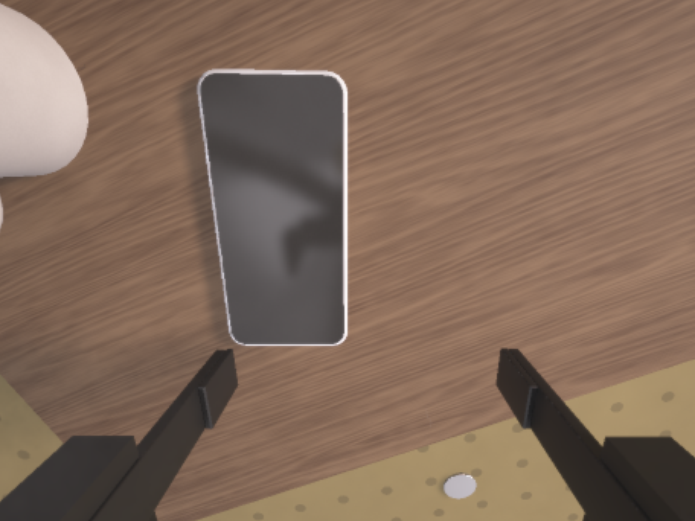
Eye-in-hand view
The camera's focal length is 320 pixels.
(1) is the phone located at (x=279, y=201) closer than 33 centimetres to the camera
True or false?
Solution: true
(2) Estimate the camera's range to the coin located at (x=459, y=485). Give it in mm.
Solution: 226 millimetres
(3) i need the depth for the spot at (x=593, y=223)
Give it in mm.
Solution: 170 millimetres
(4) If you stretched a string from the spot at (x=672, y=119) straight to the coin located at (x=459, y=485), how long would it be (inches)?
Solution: 10 inches
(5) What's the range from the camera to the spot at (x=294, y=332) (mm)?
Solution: 184 millimetres
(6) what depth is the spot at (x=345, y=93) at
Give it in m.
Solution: 0.15 metres
